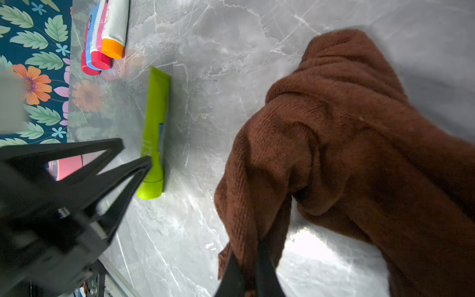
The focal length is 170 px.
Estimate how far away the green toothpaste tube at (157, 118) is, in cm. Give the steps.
True span ≈ 15.1 cm
Edge pixels: (149, 199), (162, 71)
Span in pixels = √((162 − 149)² + (199 − 71)²) = 129 px
Distance from the camera = focal length × true span ÷ span in pixels = 170 × 15.1 ÷ 129 = 19.9 cm
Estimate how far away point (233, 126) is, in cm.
16.3
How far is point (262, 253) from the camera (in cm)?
7.4
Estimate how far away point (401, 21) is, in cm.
9.7
